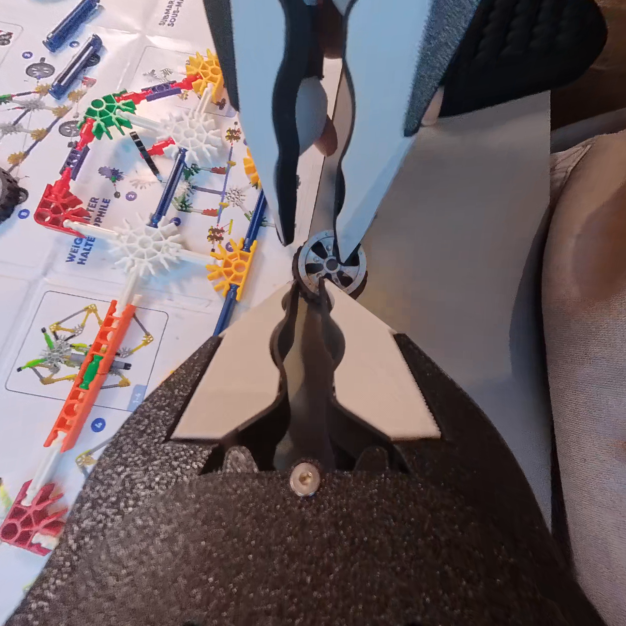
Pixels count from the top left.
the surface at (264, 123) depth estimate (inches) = 4.5
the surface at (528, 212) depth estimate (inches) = 7.0
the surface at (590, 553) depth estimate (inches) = 4.6
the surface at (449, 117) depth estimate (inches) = 7.5
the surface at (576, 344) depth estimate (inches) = 4.9
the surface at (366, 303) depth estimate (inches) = 6.2
